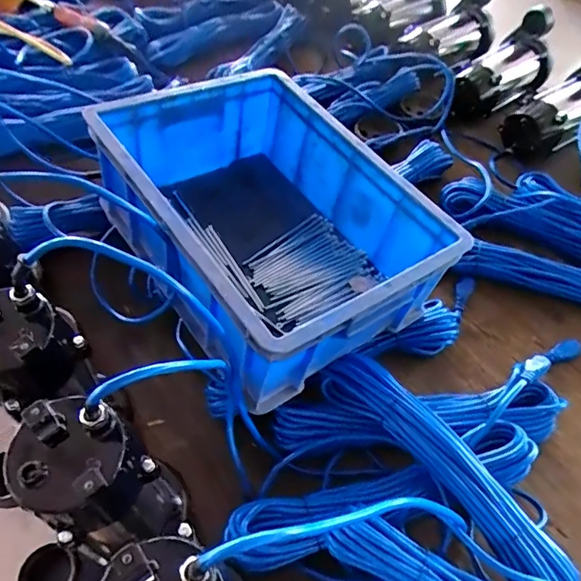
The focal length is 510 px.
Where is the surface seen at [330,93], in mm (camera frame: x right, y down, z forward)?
(81, -395, 1015)

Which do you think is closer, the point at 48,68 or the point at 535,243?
the point at 535,243

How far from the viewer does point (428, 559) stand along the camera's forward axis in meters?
0.481

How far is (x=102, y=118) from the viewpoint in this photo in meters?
0.619

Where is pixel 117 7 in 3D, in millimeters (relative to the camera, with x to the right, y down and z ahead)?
(-426, -697, 1242)

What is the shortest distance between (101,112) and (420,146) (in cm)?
55.5

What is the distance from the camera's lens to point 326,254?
2.391 ft

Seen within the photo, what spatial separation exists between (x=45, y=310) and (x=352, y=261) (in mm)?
411

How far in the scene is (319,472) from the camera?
584 mm

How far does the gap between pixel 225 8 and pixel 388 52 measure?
0.462 metres

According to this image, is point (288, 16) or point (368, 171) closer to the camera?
point (368, 171)

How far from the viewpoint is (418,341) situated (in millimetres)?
662

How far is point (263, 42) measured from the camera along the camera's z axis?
1129 mm

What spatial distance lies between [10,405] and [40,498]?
0.358 feet

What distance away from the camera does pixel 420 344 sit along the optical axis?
664mm

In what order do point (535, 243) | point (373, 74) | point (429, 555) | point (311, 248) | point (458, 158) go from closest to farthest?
point (429, 555) → point (311, 248) → point (535, 243) → point (458, 158) → point (373, 74)

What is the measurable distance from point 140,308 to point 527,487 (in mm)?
556

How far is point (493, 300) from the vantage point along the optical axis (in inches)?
31.39

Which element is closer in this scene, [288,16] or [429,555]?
[429,555]

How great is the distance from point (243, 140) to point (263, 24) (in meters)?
0.519

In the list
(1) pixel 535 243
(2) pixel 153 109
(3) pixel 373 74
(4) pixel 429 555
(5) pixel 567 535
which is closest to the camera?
(4) pixel 429 555

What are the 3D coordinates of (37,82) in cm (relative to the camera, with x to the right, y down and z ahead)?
(-38.5, -31.7, 76.9)

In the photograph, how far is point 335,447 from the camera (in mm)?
590
